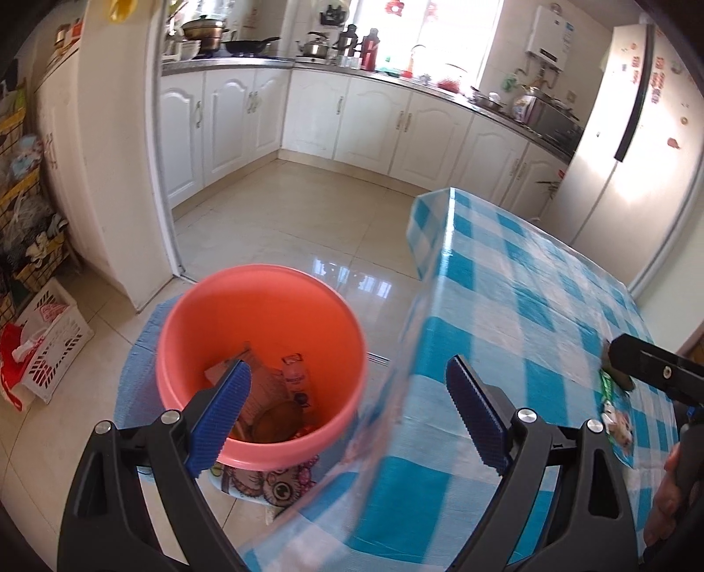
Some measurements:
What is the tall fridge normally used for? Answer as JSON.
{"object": "fridge", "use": "keeping food and drinks cold"}
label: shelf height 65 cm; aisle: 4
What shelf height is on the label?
65 cm
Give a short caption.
Gripper near a kitchen table
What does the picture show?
A gripper is held in front of a round tub and a table with a checked cloth, with a kitchen of white cabinets behind.
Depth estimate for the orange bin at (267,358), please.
0.410 metres
